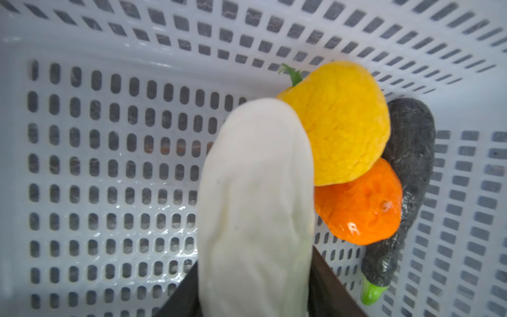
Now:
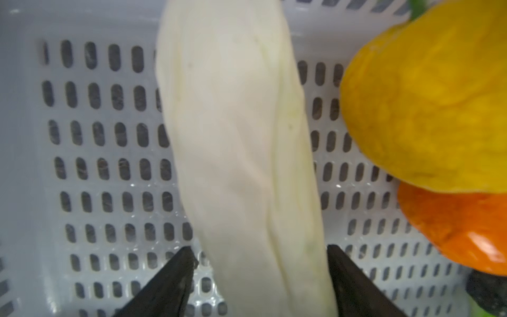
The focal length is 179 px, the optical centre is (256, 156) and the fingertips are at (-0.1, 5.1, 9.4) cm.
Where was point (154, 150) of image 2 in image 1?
[122, 153]
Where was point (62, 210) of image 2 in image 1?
[28, 200]
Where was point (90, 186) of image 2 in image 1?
[60, 180]
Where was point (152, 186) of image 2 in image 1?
[117, 182]
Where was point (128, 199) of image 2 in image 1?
[94, 192]
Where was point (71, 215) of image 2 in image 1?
[37, 204]
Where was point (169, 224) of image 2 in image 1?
[129, 214]
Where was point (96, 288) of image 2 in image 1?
[52, 272]
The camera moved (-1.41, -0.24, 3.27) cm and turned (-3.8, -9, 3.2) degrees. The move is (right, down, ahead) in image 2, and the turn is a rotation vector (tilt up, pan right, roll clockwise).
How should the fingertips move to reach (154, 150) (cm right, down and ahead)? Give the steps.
Same point in image 1: (122, 153)
Lens distortion: small
With the camera's turn undone = (122, 153) rotated by (3.8, 9, -3.2) degrees = (161, 148)
Disparity in x = 161 - 154 = 7 px, too small to triangulate
Depth by eye ≈ 8.3 cm
Right of the camera = (x - centre x) × depth / focal length = (154 - 256) × 8.3 / 179 = -4.7 cm
Down from the camera = (y - centre y) × depth / focal length = (150 - 156) × 8.3 / 179 = -0.3 cm
From the fingertips = (right, down, depth) - fingertips = (-4.7, -0.3, 8.3) - (-0.1, 5.1, 9.4) = (-4.6, -5.4, -1.1) cm
Between the fingers? no
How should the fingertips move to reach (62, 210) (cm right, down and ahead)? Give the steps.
Same point in image 1: (28, 200)
Lens distortion: small
With the camera's turn undone = (28, 200) rotated by (3.8, 9, -3.2) degrees = (94, 192)
Disparity in x = 94 - 62 = 32 px
Pixels from centre = 94 - 256 = -162 px
Depth = (focal length × move right - pixels from centre × move ahead) / disparity = (179 × (-1.41) - (-162) × 3.27) / 32 = (-252.39 - (-529.74)) / 32 = 277.35 / 32 = 8.7 cm
Right of the camera = (x - centre x) × depth / focal length = (62 - 256) × 8.7 / 179 = -9.4 cm
Down from the camera = (y - centre y) × depth / focal length = (210 - 156) × 8.7 / 179 = 2.6 cm
From the fingertips = (right, down, depth) - fingertips = (-9.4, 2.6, 8.7) - (-0.1, 5.1, 9.4) = (-9.3, -2.5, -0.7) cm
Between the fingers? no
